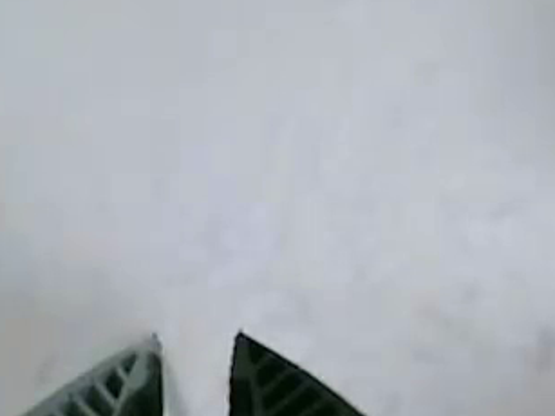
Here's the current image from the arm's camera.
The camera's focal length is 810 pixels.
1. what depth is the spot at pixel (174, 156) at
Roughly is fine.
about 0.26 m
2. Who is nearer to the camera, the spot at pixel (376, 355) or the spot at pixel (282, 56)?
the spot at pixel (376, 355)
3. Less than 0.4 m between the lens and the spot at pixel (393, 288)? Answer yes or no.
yes
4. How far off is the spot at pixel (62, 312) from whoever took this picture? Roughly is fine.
about 0.23 m
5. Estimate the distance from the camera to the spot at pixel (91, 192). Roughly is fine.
about 0.25 m
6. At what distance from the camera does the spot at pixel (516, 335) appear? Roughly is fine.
about 0.23 m
